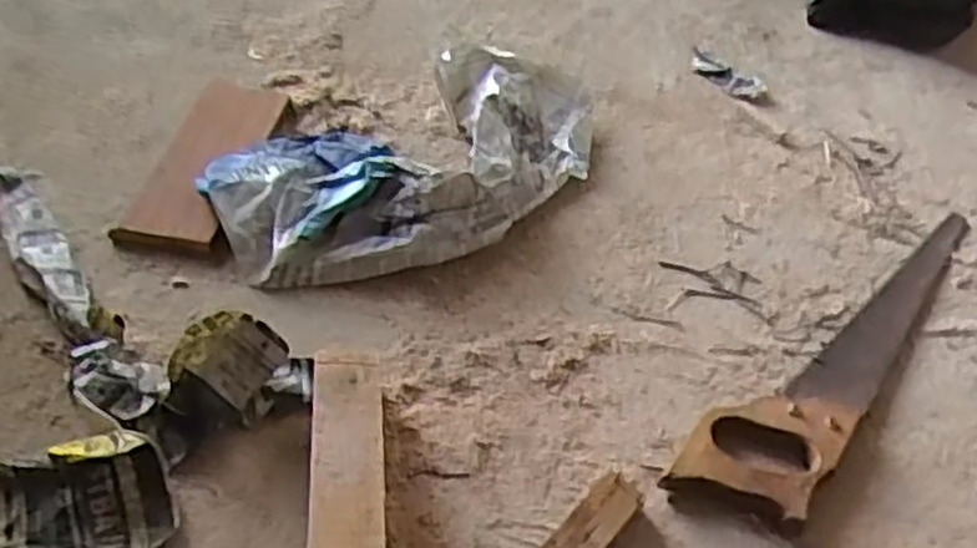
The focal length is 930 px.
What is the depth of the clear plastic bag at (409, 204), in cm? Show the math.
Edges: (234, 264), (588, 94)
Real size ≈ 34.6 cm
Apparent size = √((588 - 234)² + (264 - 94)²) = 393 px
Distance from the camera = focal length · real size / apparent size = 930 · 34.6 / 393 = 81.9 cm
